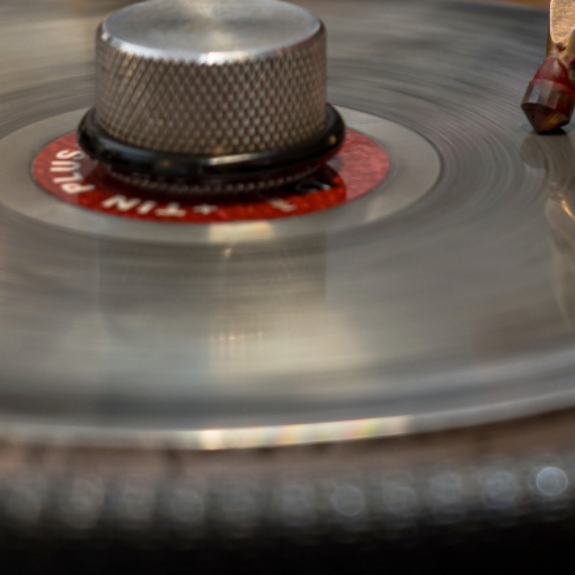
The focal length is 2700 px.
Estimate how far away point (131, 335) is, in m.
0.33
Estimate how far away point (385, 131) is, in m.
0.40
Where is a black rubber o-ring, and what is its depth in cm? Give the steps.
Location: (213, 163)
Edge pixels: (91, 156), (341, 145)
Size in the image = √((341 − 91)² + (156 − 145)²) = 250 px
Real size ≈ 3.4 cm
Depth = focal length × real size ÷ size in the image = 2700 × 3.4 ÷ 250 = 36.7 cm
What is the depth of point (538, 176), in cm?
38.3
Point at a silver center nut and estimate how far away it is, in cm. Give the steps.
Location: (212, 76)
Edge pixels: (95, 72), (324, 76)
Size in the image = √((324 − 95)² + (76 − 72)²) = 229 px
Real size ≈ 3.1 cm
Depth = focal length × real size ÷ size in the image = 2700 × 3.1 ÷ 229 = 36.6 cm
